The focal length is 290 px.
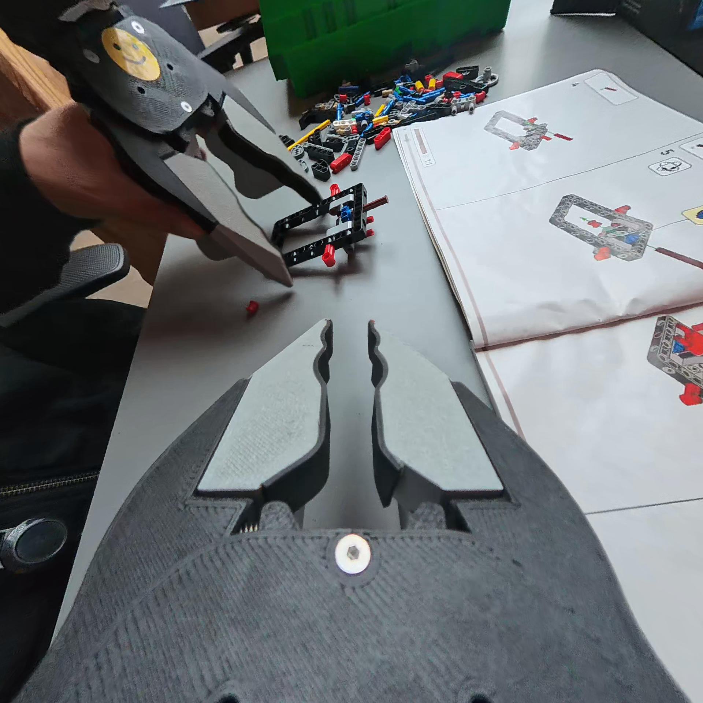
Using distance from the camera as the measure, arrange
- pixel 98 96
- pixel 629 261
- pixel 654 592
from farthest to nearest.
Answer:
pixel 629 261 > pixel 98 96 > pixel 654 592

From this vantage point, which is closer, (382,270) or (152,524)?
(152,524)

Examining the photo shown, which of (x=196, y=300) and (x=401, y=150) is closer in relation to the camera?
(x=196, y=300)

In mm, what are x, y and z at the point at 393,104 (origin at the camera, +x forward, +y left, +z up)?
(321, -46, 268)

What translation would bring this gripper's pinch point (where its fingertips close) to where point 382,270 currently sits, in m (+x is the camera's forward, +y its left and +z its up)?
(0.068, -0.023, 0.047)

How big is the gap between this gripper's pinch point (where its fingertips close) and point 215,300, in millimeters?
150

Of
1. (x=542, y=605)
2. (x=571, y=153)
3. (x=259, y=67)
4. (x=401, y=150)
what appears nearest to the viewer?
(x=542, y=605)

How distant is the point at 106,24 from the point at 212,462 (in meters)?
0.23

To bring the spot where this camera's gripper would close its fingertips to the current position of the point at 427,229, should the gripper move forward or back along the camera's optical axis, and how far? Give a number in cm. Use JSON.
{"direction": "forward", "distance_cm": 7.7}

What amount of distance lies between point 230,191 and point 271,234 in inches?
2.94

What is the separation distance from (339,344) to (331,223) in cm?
12.3

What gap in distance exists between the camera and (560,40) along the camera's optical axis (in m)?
0.32

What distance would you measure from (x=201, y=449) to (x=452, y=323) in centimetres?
15.7

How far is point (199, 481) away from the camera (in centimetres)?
6.5

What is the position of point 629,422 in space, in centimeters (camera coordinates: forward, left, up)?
(13.5, -12.8, -3.3)

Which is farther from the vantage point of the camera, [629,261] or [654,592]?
[629,261]

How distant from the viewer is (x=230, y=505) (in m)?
0.06

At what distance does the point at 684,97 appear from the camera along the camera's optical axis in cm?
23.1

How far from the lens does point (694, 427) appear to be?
5.06 inches

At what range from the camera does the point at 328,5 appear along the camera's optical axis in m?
0.32

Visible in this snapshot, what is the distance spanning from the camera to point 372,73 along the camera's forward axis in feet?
1.24

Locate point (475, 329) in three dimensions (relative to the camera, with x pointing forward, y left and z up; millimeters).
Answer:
(167, -70, 13)

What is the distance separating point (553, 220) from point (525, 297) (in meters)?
0.07

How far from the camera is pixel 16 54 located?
1.816 ft

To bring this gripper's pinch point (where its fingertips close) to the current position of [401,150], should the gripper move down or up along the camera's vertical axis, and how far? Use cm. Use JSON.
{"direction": "up", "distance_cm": 18.0}

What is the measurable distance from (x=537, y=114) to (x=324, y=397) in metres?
0.33

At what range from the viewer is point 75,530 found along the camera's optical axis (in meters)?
0.20
